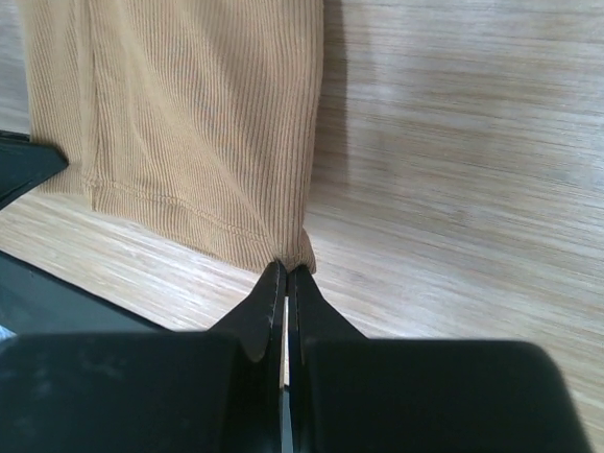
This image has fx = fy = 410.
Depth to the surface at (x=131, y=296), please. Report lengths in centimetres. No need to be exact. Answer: 27
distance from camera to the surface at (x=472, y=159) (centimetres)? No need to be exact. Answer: 13
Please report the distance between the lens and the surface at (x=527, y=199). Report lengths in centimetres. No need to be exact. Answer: 13
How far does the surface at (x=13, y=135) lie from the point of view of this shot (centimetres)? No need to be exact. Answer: 20
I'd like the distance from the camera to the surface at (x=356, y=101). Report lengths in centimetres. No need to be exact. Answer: 14
